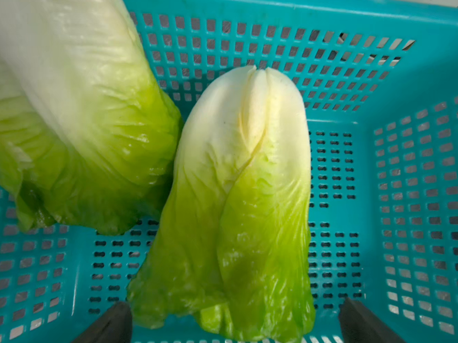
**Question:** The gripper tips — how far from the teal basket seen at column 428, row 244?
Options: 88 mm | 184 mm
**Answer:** 184 mm

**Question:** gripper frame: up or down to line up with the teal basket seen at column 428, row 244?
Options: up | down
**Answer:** down

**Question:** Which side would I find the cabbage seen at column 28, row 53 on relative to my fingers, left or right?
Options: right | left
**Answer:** left

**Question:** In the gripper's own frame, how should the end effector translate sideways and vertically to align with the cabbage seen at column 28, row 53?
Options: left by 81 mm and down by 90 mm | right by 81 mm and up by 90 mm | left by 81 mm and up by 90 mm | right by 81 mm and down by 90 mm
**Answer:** left by 81 mm and up by 90 mm

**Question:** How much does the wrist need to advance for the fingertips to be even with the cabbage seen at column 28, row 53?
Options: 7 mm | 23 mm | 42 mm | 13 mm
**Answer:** 42 mm

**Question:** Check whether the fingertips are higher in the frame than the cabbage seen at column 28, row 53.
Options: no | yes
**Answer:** no

